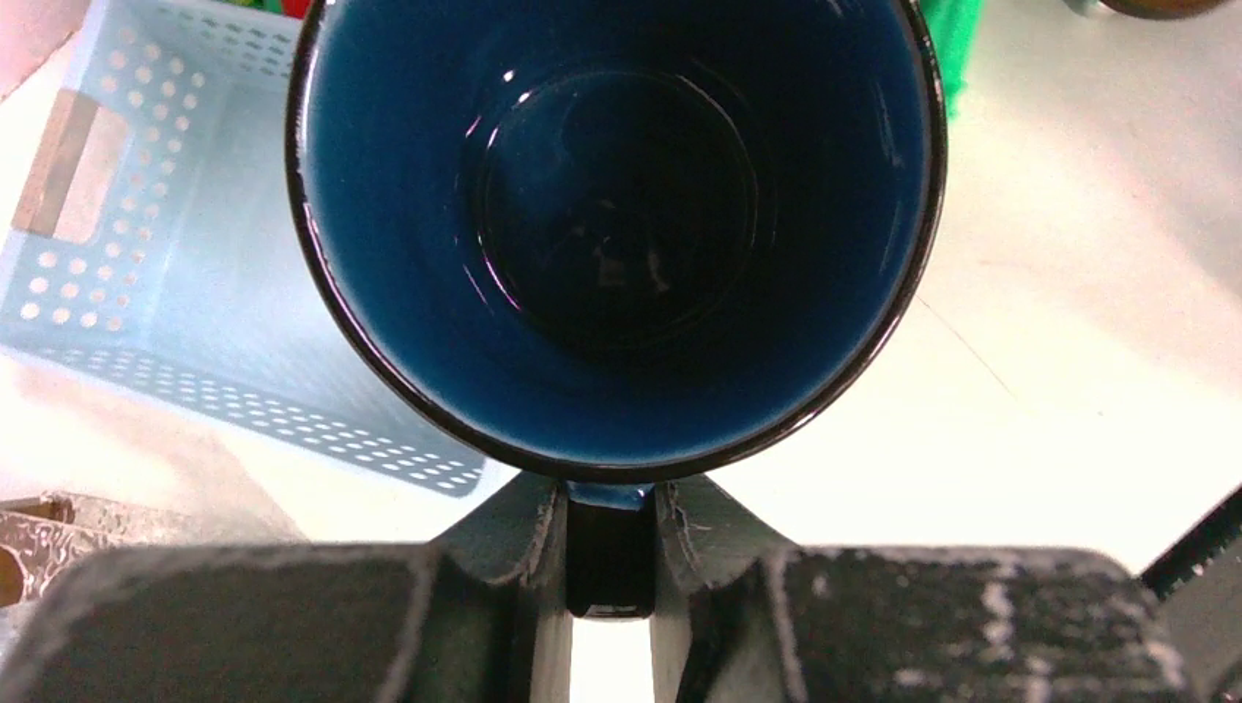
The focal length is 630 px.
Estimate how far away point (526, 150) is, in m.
0.15
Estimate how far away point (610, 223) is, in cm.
16.1
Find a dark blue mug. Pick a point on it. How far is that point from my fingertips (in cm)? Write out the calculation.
Where the fingertips would meet: at (618, 433), depth ~ 14.9 cm
Dark blue mug: at (440, 337), depth ~ 11.1 cm
Forward = object depth - fingertip depth = 11.1 - 14.9 = -3.8 cm
Right of the fingertips ~ -3.1 cm
Down from the fingertips ~ -2.2 cm
Total distance = sqrt(forward**2 + right**2 + down**2) = sqrt((-3.8)**2 + (-3.1)**2 + (-2.2)**2) = 5.4 cm
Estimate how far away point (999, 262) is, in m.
0.35
